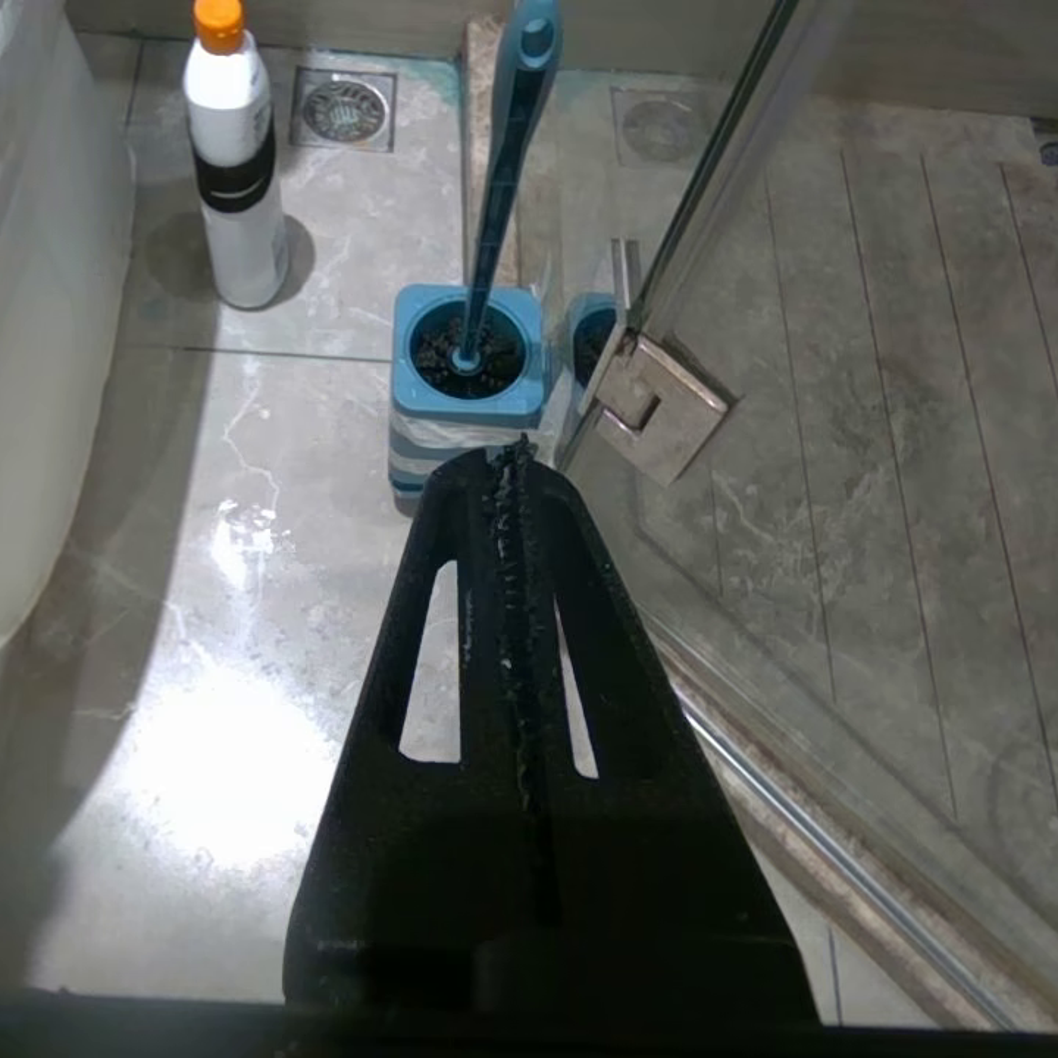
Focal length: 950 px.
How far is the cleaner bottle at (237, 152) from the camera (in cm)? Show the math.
Real size ≈ 6.2 cm
Edges: (193, 158), (276, 147)
Apparent size = √((276 − 193)² + (158 − 147)²) = 84 px
Depth = focal length × real size ÷ apparent size = 950 × 6.2 ÷ 84 = 70.1 cm
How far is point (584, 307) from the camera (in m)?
0.54
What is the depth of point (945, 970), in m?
0.62
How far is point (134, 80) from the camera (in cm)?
92.8
